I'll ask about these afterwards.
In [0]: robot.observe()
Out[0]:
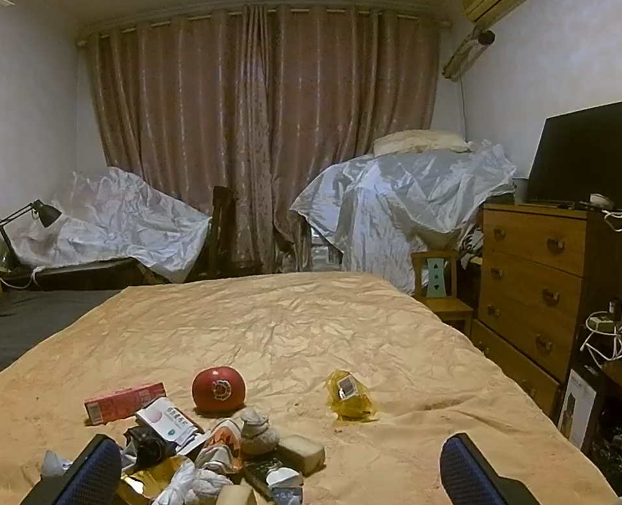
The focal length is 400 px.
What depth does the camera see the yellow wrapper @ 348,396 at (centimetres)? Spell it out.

Fifty-two centimetres

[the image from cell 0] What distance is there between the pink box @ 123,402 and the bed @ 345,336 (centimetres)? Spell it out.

Fifty-two centimetres

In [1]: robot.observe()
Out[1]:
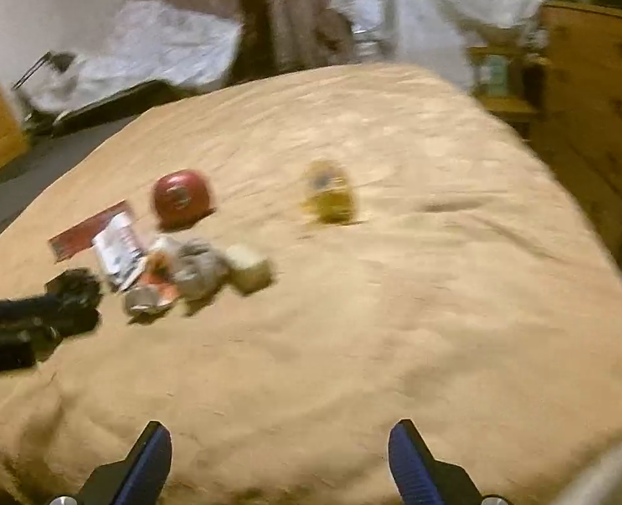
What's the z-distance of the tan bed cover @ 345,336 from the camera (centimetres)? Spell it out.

Thirty centimetres

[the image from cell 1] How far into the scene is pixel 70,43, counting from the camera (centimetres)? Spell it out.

One hundred ninety-three centimetres

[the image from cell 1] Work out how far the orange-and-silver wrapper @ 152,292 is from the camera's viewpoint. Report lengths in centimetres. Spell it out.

Thirty-six centimetres

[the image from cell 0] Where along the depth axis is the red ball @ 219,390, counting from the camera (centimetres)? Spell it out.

Fifty-three centimetres

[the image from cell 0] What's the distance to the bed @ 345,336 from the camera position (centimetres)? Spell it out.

Eighty-eight centimetres

